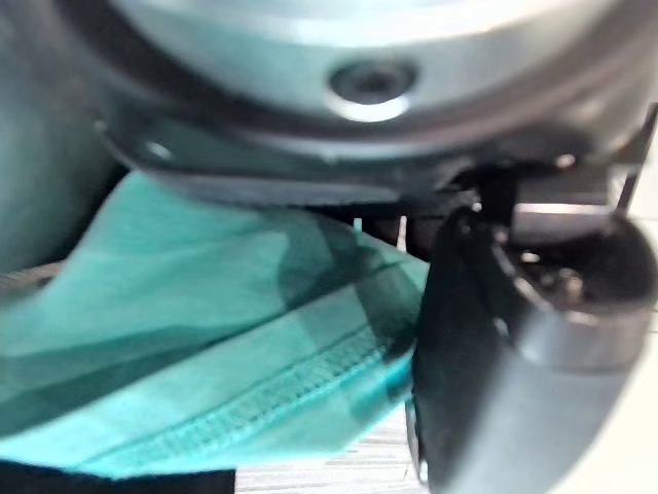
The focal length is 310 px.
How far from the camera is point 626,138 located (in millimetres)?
46

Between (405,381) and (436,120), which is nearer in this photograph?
(436,120)

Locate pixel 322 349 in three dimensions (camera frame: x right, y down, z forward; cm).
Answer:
(-0.5, 2.1, 7.5)

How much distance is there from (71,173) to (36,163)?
0.014 meters

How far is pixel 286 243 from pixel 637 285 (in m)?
0.071

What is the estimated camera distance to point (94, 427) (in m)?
0.057

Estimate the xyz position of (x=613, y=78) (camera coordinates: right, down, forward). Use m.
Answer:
(0.036, -0.024, 0.040)

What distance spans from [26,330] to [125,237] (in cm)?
2.8

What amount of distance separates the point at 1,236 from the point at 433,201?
0.149 m

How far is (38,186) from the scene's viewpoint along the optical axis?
11.7 centimetres

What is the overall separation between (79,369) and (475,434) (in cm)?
8.0

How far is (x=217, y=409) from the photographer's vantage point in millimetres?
68

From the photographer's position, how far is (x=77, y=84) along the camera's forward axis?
118 millimetres

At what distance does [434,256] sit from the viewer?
0.061m

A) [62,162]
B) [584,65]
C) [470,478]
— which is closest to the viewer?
[584,65]

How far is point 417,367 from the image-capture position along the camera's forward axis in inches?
2.76

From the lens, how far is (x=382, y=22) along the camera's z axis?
39mm

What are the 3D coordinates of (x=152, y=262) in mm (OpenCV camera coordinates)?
(-49, 0, 79)

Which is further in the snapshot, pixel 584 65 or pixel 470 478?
pixel 470 478

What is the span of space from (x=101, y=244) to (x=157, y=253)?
0.013m

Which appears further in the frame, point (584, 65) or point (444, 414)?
point (444, 414)

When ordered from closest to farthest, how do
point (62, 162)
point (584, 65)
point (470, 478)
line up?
point (584, 65), point (470, 478), point (62, 162)

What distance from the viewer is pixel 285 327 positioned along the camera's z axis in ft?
0.252
